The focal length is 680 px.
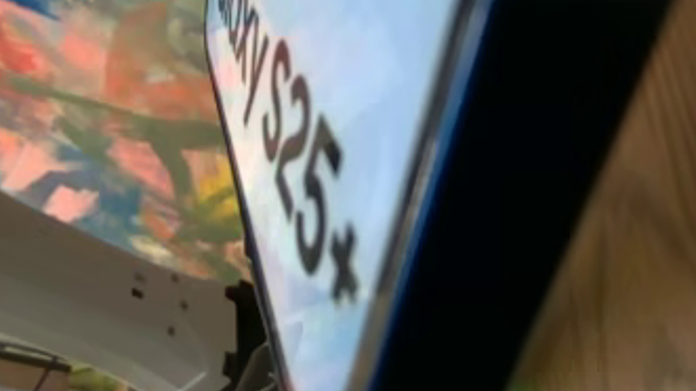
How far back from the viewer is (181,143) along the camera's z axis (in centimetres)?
119.0

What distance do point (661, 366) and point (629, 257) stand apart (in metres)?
0.053

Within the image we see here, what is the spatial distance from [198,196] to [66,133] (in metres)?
0.289

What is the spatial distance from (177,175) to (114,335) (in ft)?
3.143

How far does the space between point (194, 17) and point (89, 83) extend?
0.772 ft

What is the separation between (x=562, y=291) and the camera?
383 mm

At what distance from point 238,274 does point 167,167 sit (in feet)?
1.454

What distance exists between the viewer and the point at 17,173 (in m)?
1.260

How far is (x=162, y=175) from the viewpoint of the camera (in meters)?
1.274

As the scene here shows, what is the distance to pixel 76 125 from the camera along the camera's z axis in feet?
3.751

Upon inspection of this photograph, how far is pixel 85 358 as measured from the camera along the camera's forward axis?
34.8 cm

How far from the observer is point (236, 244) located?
150.4cm

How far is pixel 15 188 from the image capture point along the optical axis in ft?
4.272

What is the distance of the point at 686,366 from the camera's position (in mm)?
304

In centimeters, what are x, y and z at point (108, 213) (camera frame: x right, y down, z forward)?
(-50.1, 3.7, 139.3)

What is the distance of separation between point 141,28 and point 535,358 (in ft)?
2.502

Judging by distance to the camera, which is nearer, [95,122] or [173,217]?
[95,122]

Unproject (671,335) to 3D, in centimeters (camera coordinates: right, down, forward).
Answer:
(14.0, 6.0, 31.3)

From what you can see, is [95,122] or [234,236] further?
[234,236]

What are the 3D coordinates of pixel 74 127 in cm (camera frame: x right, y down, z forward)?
(-47.5, -11.8, 114.3)
